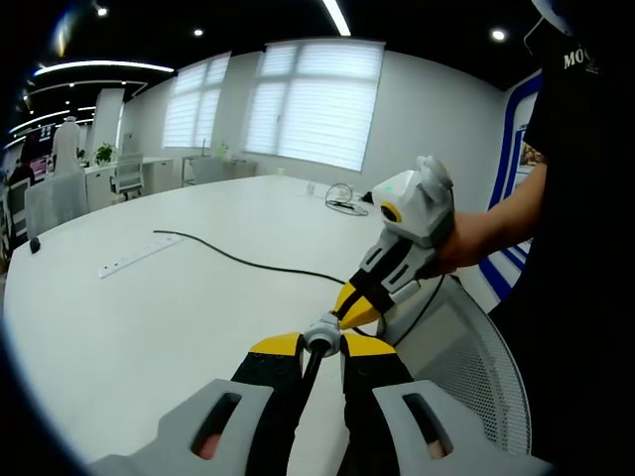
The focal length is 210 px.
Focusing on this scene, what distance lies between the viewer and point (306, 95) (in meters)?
2.195

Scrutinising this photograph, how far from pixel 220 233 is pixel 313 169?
2.052m

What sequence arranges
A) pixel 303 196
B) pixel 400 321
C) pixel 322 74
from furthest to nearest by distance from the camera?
pixel 322 74, pixel 303 196, pixel 400 321

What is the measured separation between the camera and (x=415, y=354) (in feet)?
0.923

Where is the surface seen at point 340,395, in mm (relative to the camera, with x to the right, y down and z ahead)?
(29, 218, 237)

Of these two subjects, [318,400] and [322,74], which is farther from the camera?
[322,74]

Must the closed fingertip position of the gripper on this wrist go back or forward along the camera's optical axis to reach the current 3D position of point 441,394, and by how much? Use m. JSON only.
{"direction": "back", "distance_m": 0.068}

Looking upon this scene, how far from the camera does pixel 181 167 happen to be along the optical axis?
3069mm

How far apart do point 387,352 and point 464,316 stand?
229mm

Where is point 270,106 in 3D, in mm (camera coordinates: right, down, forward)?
(-682, -1831, 2384)

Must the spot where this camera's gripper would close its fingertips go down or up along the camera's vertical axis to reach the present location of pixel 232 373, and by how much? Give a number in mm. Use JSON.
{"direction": "down", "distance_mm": 129}

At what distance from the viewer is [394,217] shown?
20.1cm

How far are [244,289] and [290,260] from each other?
17.7cm

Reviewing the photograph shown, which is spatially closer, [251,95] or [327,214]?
[327,214]

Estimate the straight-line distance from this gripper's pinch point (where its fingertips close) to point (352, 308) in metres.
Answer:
0.108

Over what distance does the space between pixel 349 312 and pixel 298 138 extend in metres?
2.608

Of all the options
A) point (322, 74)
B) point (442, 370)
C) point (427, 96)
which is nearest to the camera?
point (442, 370)

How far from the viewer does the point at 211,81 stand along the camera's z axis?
2.531m

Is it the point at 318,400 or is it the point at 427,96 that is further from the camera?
the point at 427,96

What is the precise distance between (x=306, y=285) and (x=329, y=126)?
7.540 ft

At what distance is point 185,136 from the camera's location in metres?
3.041

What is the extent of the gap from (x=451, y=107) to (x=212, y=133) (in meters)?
3.453

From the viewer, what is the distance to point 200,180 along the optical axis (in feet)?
4.612

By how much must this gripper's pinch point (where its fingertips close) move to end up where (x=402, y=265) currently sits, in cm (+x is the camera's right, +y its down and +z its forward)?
(8.4, -3.2, 9.5)

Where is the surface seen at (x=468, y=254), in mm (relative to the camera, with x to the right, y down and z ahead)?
(173, 16, 201)

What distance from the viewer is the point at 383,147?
2.087 m

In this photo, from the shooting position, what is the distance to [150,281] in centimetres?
34.2
